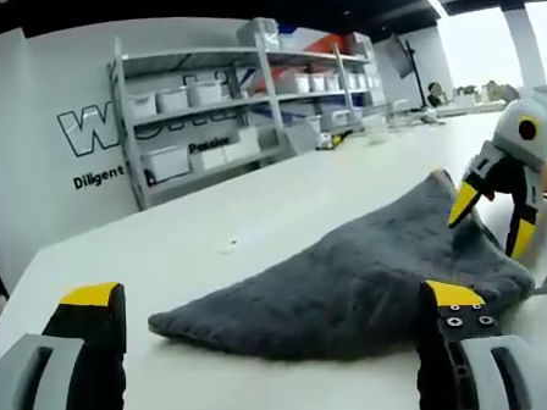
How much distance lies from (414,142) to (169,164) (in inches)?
76.51

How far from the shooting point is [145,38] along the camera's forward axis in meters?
2.132

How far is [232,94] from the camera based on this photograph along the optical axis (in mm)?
2940

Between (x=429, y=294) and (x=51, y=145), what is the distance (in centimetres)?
269.5

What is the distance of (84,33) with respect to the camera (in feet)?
5.491

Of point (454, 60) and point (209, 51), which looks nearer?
point (209, 51)

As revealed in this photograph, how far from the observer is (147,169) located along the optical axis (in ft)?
6.881

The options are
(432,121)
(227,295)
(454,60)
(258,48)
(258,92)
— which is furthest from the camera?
(454,60)

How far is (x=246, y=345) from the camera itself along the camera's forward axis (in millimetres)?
190

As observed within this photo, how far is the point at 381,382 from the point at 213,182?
9.186 ft

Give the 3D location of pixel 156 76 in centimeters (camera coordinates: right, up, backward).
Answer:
(-124.1, 132.7, -229.2)

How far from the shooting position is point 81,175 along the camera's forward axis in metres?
1.934

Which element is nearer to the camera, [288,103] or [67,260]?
[67,260]

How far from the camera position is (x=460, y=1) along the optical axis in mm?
3040

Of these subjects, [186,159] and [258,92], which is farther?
[258,92]

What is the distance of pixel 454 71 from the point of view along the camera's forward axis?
420.1cm

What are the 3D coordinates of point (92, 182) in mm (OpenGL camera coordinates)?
(-1713, 161, -2016)

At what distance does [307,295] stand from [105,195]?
2526 millimetres

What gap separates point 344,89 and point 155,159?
2739mm

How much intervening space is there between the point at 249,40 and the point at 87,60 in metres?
1.856

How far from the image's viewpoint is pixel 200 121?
2.702m

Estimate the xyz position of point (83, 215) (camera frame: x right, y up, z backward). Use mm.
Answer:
(-1792, -158, -1984)

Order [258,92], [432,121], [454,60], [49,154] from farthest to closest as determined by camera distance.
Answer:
[454,60], [258,92], [49,154], [432,121]
